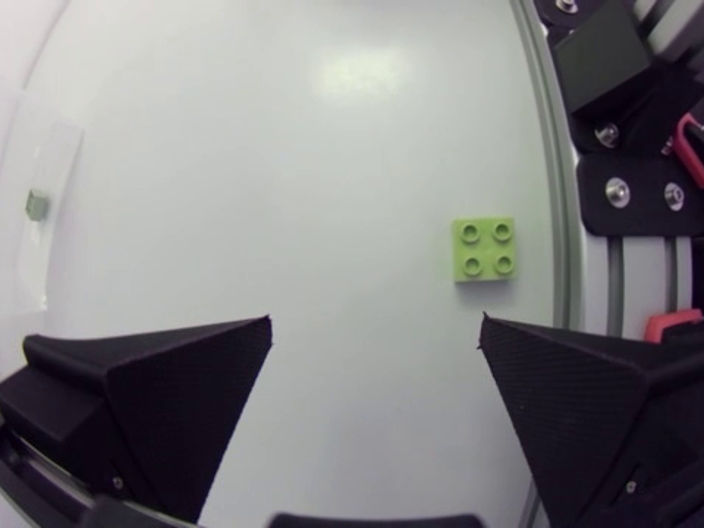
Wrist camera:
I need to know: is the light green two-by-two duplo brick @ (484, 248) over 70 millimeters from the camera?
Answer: Yes
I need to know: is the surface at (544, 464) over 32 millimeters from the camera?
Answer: Yes
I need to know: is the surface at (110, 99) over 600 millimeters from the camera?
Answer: No
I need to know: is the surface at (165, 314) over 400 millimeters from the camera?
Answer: No
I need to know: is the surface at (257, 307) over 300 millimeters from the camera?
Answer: No
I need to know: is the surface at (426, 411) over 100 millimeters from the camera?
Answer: Yes
